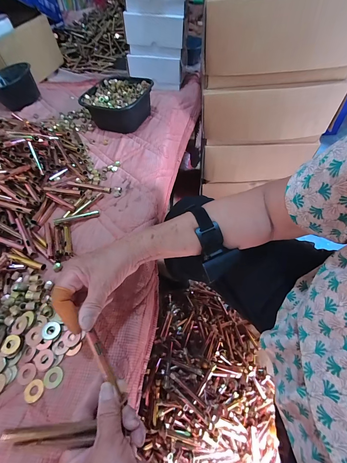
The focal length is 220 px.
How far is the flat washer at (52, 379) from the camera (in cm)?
28.7
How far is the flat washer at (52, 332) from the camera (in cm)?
31.2
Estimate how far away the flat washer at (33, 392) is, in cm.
27.9
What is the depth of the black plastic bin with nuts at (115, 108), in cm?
62.2
